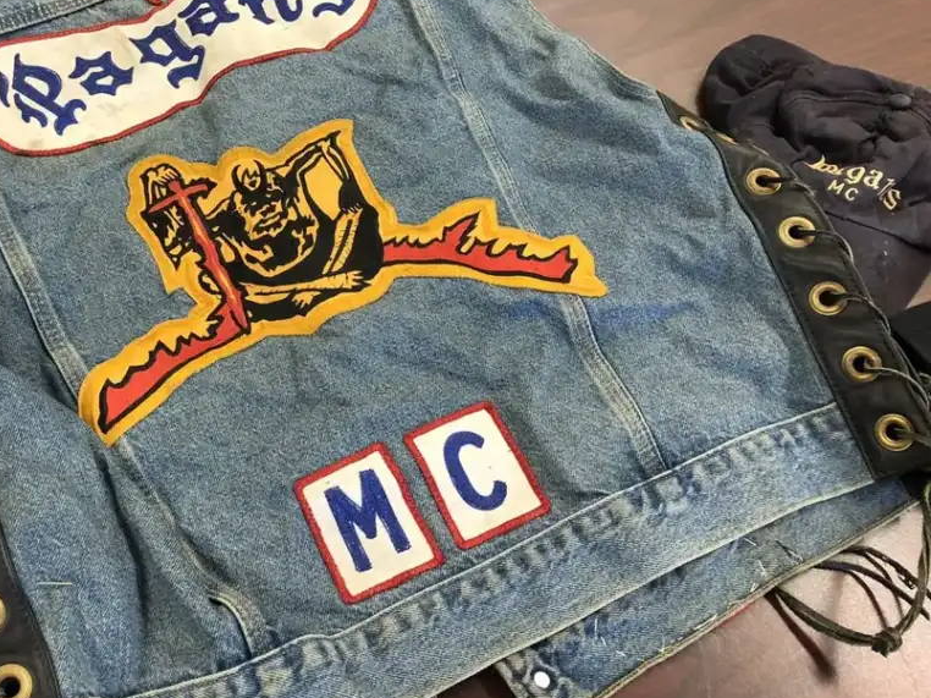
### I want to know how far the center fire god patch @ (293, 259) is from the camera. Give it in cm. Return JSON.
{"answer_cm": 86.7}

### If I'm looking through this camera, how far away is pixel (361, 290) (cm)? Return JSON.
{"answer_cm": 85.9}

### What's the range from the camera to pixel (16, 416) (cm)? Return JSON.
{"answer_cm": 80.5}

